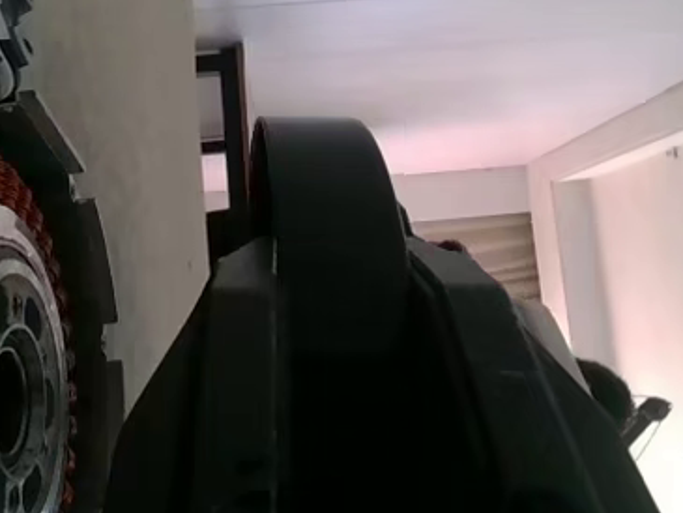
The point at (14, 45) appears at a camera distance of 11.7 centimetres.
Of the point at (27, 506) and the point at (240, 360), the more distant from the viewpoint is the point at (27, 506).
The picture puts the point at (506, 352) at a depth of 6.9 centimetres.
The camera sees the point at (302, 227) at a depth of 8.5 centimetres.
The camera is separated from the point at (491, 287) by 7.7 centimetres.
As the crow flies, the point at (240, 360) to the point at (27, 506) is 7.0 centimetres.
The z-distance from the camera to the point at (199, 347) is 7.0 centimetres.
